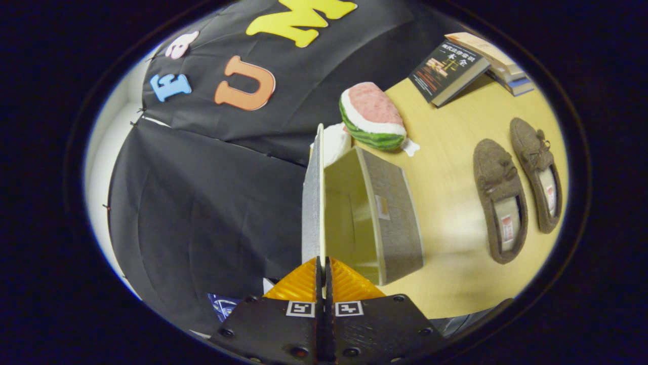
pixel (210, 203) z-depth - 81.3 cm
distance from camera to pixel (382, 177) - 29.1 cm
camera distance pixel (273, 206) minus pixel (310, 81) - 47.6 cm
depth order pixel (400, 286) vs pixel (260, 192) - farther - Pixel (260, 192)
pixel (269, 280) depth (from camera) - 88.3 cm
